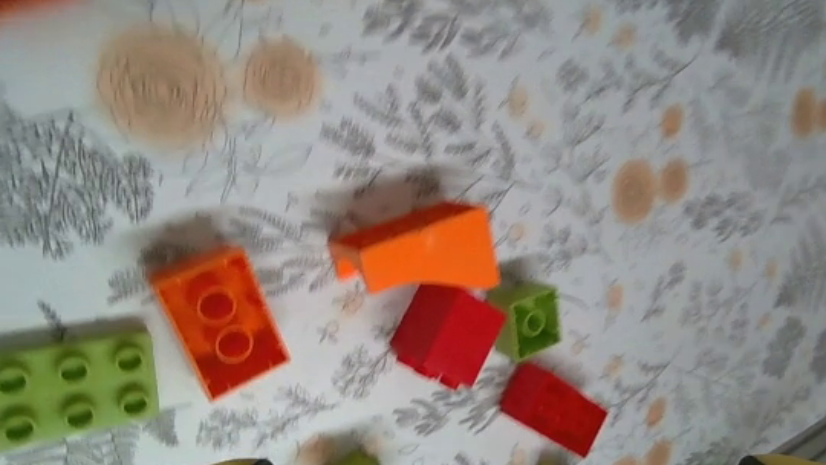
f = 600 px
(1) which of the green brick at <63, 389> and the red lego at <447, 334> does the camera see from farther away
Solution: red lego
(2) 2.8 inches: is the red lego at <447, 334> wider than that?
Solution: no
